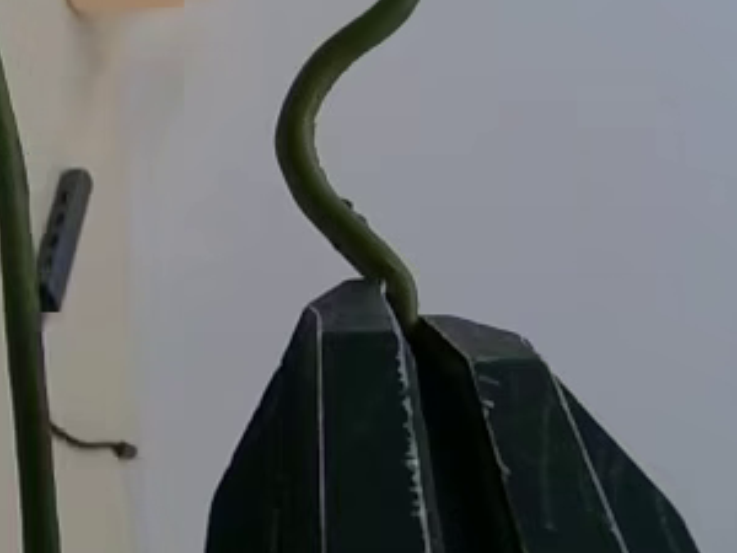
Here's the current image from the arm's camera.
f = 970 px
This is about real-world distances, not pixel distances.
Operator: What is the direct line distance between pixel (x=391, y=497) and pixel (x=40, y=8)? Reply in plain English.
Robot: Estimated: 54.1cm.
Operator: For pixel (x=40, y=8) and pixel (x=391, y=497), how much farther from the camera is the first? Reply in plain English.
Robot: About 47.9cm further away.
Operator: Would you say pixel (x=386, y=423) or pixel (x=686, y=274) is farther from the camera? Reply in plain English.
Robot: Pixel (x=686, y=274) is more distant.
